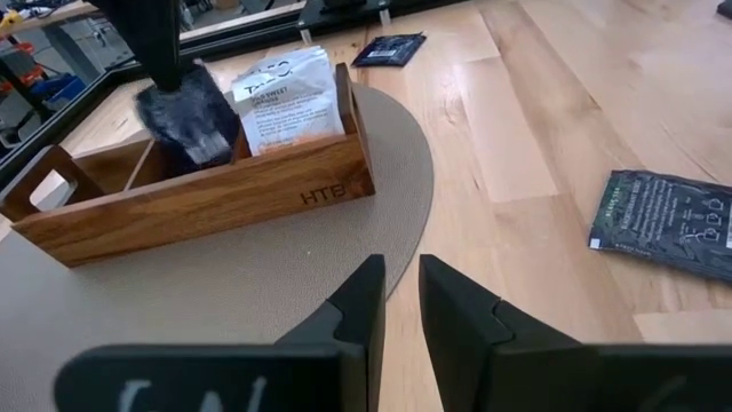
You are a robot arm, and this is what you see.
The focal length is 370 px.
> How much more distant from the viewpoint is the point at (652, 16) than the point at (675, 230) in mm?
Compared with the point at (675, 230), the point at (652, 16) is farther from the lens by 157mm.
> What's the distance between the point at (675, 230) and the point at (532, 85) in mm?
Straight-line distance, the point at (675, 230) to the point at (532, 85): 168mm.
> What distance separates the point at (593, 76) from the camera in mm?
The point at (593, 76) has a depth from the camera of 294mm.
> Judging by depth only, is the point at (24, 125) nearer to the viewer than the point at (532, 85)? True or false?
False.
